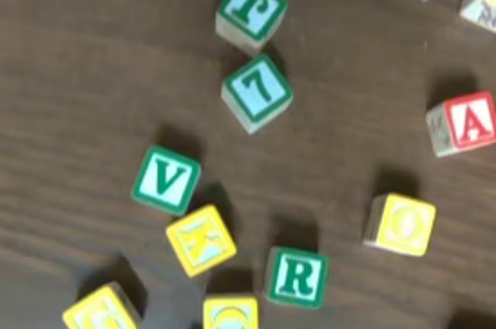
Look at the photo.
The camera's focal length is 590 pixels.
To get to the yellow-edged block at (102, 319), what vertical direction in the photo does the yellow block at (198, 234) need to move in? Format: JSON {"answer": "down"}
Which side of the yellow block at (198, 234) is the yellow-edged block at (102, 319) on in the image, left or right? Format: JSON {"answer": "left"}
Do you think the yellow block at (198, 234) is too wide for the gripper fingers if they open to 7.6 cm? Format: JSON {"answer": false}
